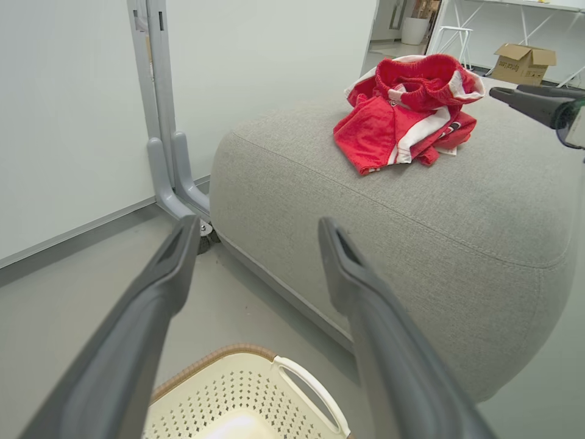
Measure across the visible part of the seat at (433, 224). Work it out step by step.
Real size ≈ 51.0 cm
Endpoints: (235, 128), (569, 291)
Apparent size = sqrt((569 - 235)^2 + (291 - 128)^2) = 372 px
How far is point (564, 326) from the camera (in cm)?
61.4
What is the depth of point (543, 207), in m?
0.353
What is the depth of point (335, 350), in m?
0.562
